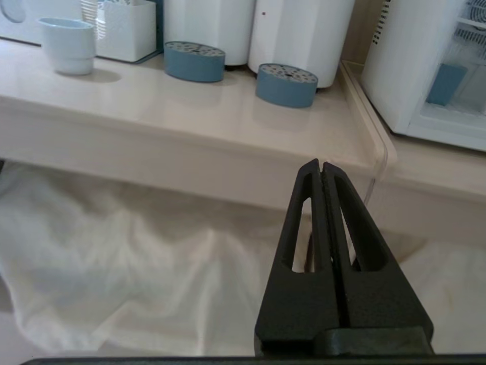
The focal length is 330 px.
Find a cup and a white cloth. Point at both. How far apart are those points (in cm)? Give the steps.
Cup: at (68, 33), depth ≈ 50.2 cm
White cloth: at (135, 262), depth ≈ 71.0 cm
Gap across the image ≈ 40.1 cm
Depth gap = 71.0 - 50.2 = 20.8 cm
Straight-line distance = sqrt(gap across the image^2 + depth gap^2) = sqrt(40.1^2 + 20.8^2) = 45.2 cm
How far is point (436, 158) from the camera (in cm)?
55.6
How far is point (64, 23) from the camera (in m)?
0.533
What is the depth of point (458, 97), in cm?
72.6
